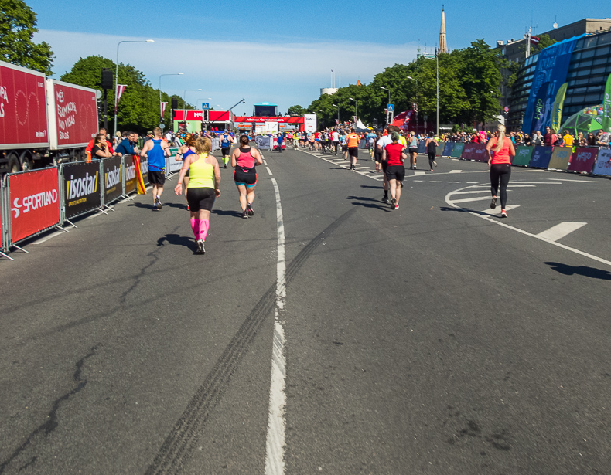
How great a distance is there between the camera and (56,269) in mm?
8801

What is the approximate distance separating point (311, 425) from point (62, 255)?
272 inches

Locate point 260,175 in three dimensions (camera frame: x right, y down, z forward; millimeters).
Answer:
(-1899, -2607, 28223)

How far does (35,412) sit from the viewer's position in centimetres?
423

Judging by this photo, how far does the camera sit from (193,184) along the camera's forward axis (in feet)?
31.8

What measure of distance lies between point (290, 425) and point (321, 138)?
57.6 meters

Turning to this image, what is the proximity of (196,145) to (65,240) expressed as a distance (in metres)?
3.20

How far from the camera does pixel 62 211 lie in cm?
1256

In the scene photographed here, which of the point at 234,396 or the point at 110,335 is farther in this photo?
the point at 110,335

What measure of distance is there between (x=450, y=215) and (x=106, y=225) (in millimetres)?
6996

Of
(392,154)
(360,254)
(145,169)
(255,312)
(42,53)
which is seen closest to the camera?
(255,312)

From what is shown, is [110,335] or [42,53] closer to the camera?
[110,335]

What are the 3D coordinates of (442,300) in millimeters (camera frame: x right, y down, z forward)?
(1445, 659, 7027)

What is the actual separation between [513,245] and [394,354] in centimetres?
588

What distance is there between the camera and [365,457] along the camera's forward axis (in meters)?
3.59

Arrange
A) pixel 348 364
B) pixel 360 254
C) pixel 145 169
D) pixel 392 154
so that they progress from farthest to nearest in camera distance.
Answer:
pixel 145 169, pixel 392 154, pixel 360 254, pixel 348 364

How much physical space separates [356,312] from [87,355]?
2.52 m

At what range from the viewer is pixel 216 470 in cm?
346

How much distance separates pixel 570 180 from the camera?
24074 mm

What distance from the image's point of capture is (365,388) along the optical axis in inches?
179

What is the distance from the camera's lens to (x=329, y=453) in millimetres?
3639

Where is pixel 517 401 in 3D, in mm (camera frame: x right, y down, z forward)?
(1376, 1062, 4324)

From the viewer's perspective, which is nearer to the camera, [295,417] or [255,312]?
[295,417]
